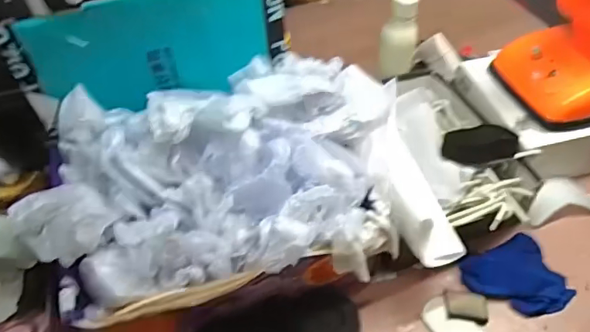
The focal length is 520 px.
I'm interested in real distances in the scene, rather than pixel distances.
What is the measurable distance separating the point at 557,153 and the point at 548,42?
18.1cm

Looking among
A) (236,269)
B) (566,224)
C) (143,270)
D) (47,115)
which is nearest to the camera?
(143,270)

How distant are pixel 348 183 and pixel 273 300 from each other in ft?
0.58

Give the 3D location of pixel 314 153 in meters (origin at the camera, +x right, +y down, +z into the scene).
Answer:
(0.026, -0.016, 0.680)

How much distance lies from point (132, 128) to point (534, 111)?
611 mm

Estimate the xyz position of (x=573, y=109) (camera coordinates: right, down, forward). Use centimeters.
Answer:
(43.0, -8.7, 80.2)

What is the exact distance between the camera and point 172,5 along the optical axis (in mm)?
669

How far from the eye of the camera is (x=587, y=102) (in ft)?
2.64

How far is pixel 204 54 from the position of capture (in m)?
0.73

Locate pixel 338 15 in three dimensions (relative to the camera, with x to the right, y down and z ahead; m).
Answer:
(0.106, -0.366, 1.264)

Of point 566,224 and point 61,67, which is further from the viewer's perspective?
point 566,224

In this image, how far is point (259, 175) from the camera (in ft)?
2.10

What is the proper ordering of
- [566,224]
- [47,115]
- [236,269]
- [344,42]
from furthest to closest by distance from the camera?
[344,42]
[566,224]
[47,115]
[236,269]

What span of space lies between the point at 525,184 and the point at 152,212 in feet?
1.83

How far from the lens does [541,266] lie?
29.83 inches

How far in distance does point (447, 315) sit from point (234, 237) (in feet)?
1.03

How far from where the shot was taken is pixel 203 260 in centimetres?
62.1

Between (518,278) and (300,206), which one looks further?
(518,278)

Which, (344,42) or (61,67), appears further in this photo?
(344,42)

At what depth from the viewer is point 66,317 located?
581 mm

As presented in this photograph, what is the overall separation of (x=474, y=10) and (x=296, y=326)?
1034mm

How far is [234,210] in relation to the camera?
67.3cm

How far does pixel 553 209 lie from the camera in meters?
0.80
